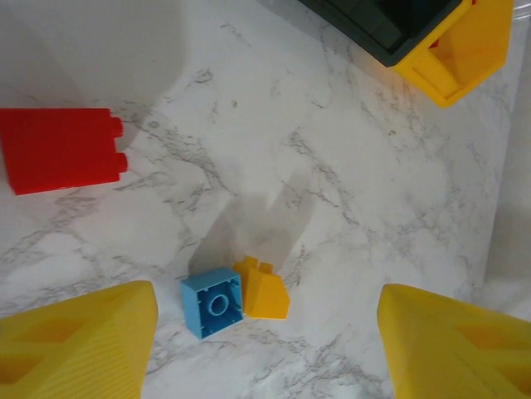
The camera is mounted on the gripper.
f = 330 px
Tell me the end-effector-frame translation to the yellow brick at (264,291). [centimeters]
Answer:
It's 0.3 centimeters left, 7.9 centimeters down and 8.1 centimeters forward in the gripper's frame.
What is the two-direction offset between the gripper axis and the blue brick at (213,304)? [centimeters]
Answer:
The alignment correction needed for the blue brick at (213,304) in the gripper's frame is 3.3 centimeters left and 8.2 centimeters down.
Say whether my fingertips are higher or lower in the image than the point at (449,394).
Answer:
In the image, the fingertips appear higher than the point at (449,394).
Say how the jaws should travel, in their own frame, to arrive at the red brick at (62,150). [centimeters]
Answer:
The TCP reaches the red brick at (62,150) after a tool-frame translation of 8.2 centimeters left, 2.6 centimeters up and 5.0 centimeters forward.
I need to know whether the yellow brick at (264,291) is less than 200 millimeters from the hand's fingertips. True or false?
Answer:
True
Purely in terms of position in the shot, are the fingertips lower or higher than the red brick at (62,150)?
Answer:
In the shot, the fingertips appear lower than the red brick at (62,150).
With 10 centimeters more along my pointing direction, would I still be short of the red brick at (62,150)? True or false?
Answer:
False
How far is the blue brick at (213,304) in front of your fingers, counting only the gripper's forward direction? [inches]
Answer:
Around 2.8 inches forward.
